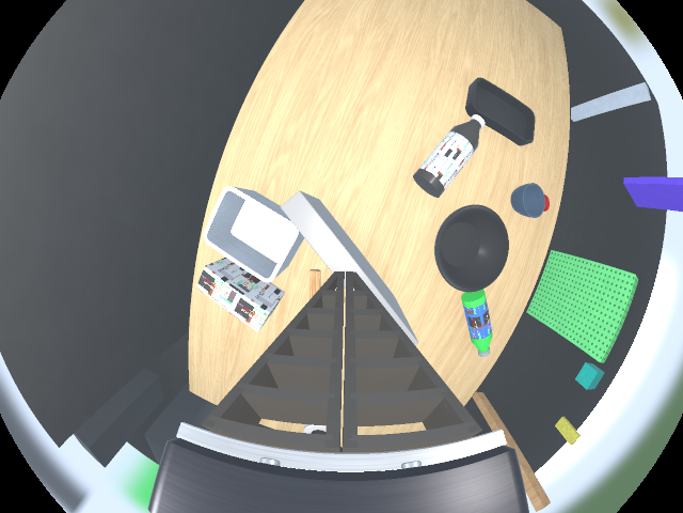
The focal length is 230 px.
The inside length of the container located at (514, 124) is 6.4 in.
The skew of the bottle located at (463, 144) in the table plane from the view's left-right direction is 51 deg.
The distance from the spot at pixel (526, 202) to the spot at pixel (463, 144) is 8.9 in.
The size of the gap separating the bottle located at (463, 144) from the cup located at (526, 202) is 5.1 in.
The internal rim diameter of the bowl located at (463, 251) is 6.1 in.
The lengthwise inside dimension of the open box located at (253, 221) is 5.2 in.
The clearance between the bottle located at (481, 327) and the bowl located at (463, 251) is 0.9 in.
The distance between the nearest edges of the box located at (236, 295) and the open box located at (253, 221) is 1.3 in.
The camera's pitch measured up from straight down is 11 deg.
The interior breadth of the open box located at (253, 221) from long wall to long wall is 3.6 in.
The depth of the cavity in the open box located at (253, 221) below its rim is 3.5 in.
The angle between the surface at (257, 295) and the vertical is 0 deg.
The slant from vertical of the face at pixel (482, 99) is 90 deg.
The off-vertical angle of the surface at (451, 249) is 90 deg.
